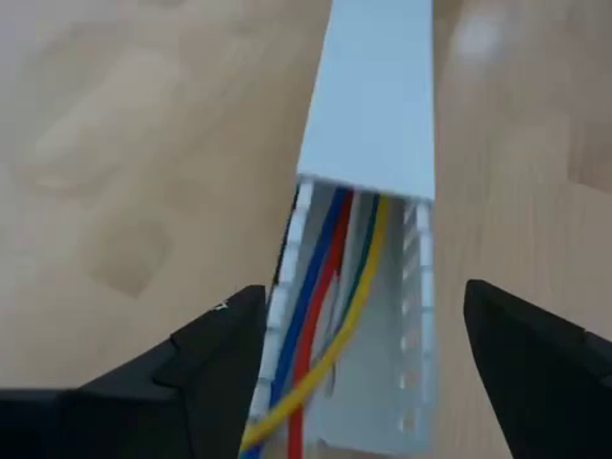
Determine the additional camera distance of point 547,143 over point 607,361. -> 18.2 centimeters.
Estimate how far from the lens point 102,40 is. -> 25.2 centimeters.
How much farther from the viewer is point 166,55 than point 487,296? -> 15.8 centimeters.
Let me know the depth of point 457,388. -> 16.2 centimeters.
